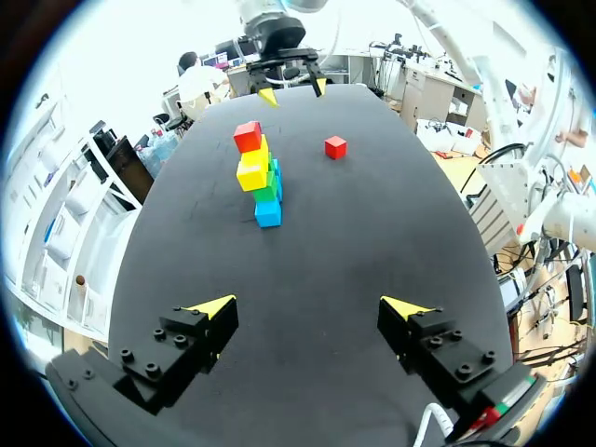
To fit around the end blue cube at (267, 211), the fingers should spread 35 millimeters.
